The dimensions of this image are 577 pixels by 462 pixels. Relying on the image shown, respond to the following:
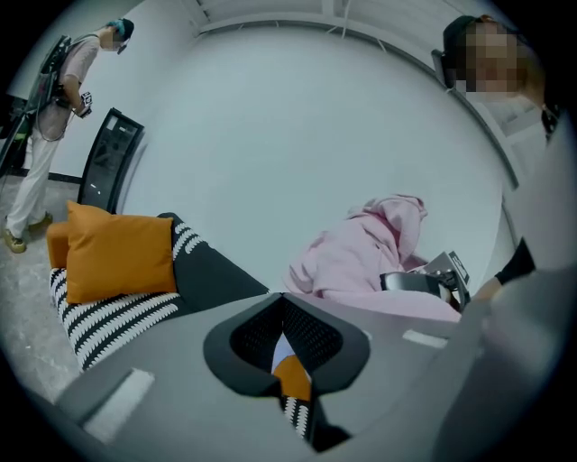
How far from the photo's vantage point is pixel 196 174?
65.6cm

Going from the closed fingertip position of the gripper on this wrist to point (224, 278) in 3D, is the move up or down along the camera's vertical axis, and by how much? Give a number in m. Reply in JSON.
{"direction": "down", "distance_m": 0.170}

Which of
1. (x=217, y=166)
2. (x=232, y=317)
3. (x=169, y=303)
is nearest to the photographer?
(x=232, y=317)

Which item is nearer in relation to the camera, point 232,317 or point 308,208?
point 232,317

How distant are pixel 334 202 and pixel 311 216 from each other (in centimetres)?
12.1

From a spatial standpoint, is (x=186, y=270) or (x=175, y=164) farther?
(x=175, y=164)

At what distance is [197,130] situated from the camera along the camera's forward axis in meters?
0.654

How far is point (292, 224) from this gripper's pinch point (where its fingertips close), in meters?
0.497

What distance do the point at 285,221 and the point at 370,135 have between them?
610 millimetres

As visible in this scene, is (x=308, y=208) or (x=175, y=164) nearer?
(x=308, y=208)

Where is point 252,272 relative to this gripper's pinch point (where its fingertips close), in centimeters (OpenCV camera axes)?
(-17.6, 15.2, 51.6)

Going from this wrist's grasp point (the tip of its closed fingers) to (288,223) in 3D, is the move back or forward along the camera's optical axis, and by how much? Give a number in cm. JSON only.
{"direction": "forward", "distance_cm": 49.3}

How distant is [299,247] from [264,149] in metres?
0.504

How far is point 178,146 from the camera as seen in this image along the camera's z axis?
2.207ft

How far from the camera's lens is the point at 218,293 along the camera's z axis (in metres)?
0.555

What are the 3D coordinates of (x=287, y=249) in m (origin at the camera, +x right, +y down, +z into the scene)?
(-0.003, 0.087, 0.606)

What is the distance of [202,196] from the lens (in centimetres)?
65.2

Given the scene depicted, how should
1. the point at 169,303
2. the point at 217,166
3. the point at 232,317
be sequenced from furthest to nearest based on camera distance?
the point at 217,166 > the point at 169,303 > the point at 232,317

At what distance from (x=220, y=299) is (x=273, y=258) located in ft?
1.030

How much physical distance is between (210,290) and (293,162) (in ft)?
2.323

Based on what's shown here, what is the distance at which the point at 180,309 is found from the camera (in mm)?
480

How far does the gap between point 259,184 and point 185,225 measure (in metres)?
0.469

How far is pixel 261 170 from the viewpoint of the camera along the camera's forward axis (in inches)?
24.06

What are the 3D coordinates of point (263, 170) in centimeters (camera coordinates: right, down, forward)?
(-11.4, -28.1, 61.0)

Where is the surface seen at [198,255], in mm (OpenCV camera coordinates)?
(-433, 125, 588)

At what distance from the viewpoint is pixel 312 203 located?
58.8cm

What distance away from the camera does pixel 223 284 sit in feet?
1.864
